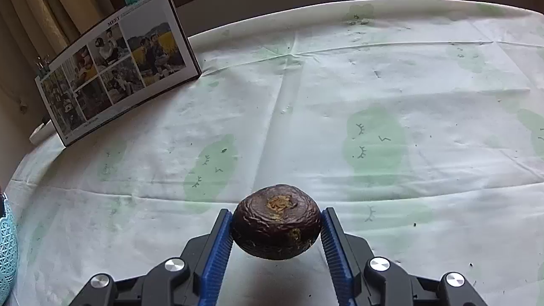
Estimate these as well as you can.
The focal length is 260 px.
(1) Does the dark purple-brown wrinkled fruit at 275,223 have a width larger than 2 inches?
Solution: no
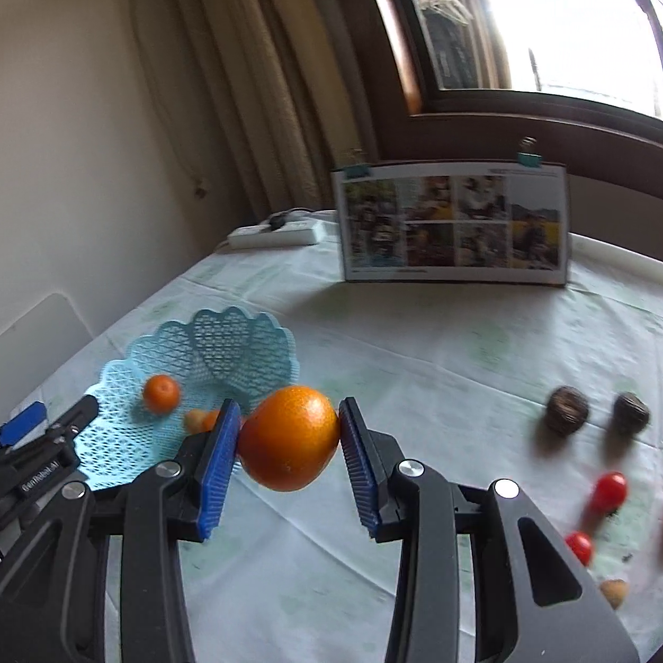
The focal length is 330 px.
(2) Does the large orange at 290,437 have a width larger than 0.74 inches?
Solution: yes
